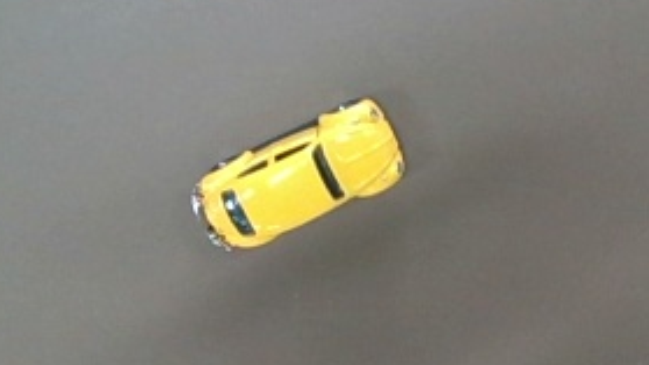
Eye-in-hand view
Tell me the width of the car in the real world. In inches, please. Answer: 1.7 in
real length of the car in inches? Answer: 4.3 in
